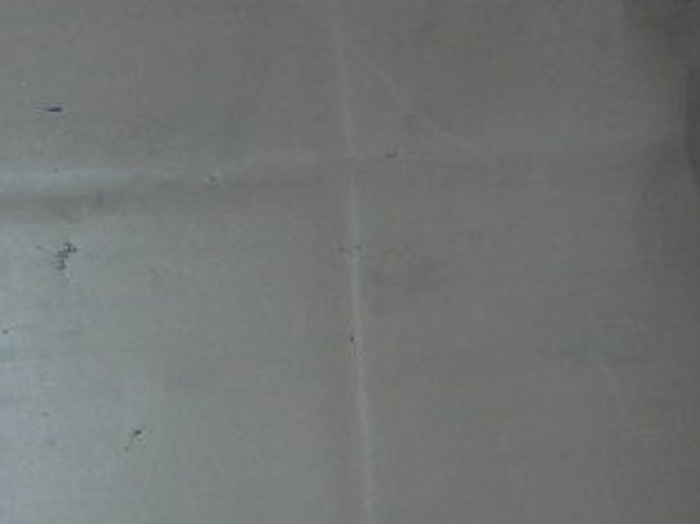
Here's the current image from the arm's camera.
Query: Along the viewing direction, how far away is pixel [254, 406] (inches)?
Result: 17.8
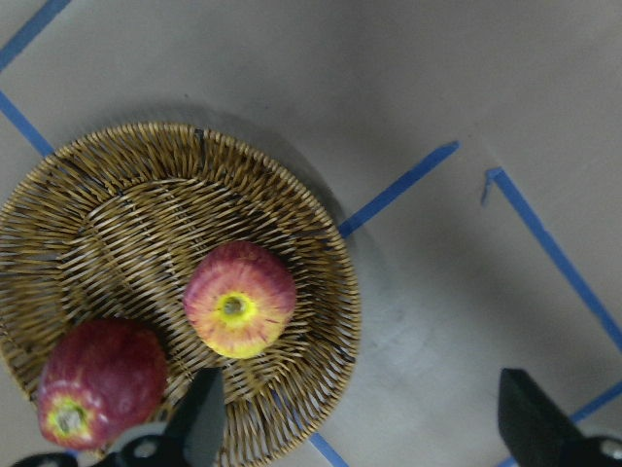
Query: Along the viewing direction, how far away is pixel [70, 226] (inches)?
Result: 11.9
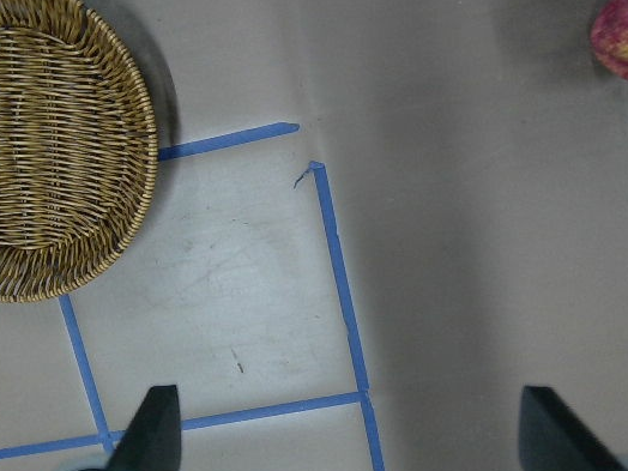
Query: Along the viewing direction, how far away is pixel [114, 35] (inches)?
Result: 15.0
